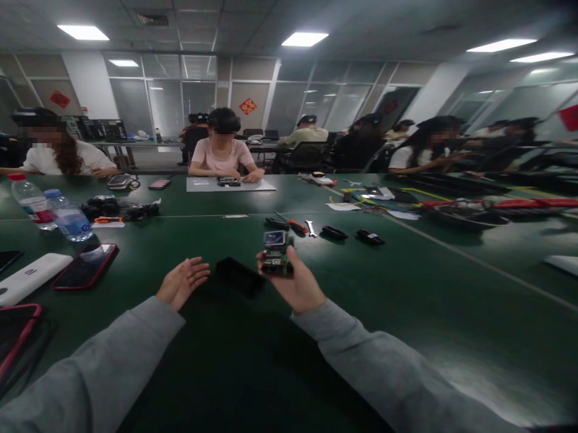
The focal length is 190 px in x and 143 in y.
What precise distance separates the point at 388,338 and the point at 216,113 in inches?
52.77

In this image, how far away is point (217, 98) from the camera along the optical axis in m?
4.846

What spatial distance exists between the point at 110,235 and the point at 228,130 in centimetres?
98.7

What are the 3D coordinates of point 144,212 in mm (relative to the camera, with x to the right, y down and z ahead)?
(-509, -20, 556)

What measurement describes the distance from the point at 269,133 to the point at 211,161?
15.019ft

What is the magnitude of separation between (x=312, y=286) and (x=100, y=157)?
64.98 inches

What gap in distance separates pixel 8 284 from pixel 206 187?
0.823 metres

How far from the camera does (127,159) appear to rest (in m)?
3.276

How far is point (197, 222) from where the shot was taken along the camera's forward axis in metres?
0.609

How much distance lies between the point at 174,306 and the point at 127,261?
23.5 centimetres

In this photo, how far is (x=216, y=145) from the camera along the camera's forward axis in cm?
117.1

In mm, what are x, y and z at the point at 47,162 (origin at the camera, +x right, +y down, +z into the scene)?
(-1619, -516, 771)

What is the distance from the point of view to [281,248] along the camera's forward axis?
1.132 ft

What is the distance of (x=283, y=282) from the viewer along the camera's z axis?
328 mm

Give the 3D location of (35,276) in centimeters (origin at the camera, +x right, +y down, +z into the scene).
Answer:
(-50.4, 17.2, 21.9)

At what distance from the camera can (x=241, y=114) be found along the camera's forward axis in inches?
203.18

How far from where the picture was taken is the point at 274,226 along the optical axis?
662 mm

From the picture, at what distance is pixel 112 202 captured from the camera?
1.779 feet
